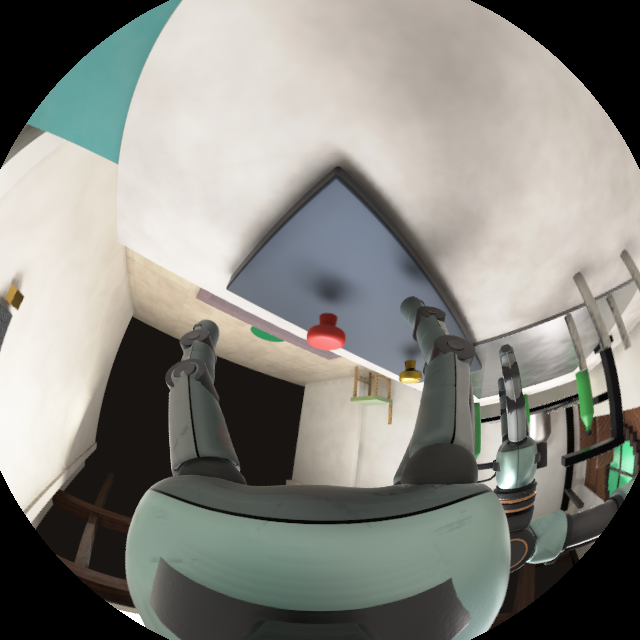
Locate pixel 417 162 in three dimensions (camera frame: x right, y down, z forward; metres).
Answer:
(0.047, -0.077, 0.076)

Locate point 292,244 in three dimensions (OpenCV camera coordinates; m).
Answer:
(-0.016, -0.044, 0.118)

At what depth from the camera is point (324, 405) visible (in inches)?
151.54

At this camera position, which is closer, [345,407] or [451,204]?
[451,204]

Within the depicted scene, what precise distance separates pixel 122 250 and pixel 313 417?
403.9 centimetres

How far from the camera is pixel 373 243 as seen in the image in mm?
110

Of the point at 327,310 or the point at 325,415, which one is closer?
the point at 327,310

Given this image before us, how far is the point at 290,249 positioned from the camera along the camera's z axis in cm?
12.2

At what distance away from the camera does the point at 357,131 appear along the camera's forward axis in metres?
0.069

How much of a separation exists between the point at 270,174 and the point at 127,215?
0.439 ft

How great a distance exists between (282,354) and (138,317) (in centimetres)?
261.7

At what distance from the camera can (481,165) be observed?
65 mm

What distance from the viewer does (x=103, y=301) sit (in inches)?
49.74

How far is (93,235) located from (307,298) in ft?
5.290

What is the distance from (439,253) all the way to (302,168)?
0.101 meters

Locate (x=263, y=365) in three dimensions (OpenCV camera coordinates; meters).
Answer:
(-1.030, 0.829, 3.734)

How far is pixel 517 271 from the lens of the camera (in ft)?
0.379

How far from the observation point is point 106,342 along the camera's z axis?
5.374ft

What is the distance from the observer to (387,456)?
8.512ft

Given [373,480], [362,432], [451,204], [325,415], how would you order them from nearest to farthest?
[451,204]
[373,480]
[362,432]
[325,415]

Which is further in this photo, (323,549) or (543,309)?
(543,309)

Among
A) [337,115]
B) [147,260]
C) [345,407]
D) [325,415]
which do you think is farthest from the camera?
[325,415]

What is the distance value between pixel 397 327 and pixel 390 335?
1.7 cm
